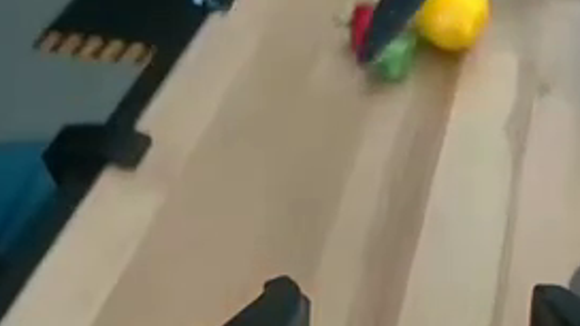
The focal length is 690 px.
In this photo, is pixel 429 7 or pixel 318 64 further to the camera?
pixel 318 64

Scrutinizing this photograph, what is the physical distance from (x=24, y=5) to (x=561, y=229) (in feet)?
6.837

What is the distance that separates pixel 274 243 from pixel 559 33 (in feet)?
0.843

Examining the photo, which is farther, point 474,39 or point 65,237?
point 474,39

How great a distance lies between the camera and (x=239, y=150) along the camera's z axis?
41.4 centimetres

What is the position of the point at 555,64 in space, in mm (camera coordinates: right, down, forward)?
(175, -64, 440)

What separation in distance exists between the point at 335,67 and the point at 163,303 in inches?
7.92

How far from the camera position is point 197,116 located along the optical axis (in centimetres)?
44.0

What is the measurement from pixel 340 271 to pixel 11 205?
0.805ft

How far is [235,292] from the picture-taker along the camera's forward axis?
34.1 centimetres

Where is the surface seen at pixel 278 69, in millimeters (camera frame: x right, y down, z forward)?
(-6, -62, 465)

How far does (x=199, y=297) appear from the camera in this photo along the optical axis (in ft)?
1.123

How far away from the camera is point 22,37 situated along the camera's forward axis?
6.636 ft

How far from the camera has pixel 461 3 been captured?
0.425 m

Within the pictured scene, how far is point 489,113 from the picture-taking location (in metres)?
0.412

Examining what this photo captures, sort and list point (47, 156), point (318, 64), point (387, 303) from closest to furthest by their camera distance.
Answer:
1. point (387, 303)
2. point (47, 156)
3. point (318, 64)

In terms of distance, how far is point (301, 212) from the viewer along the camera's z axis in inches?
14.70

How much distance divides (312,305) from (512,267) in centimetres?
10.2

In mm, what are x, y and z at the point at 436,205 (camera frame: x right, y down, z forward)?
(80, 23, 366)

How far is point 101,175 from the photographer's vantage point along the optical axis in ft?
1.343

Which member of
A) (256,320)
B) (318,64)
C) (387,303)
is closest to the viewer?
(256,320)

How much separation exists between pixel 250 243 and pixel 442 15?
0.188 meters

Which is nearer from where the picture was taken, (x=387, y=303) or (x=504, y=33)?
(x=387, y=303)
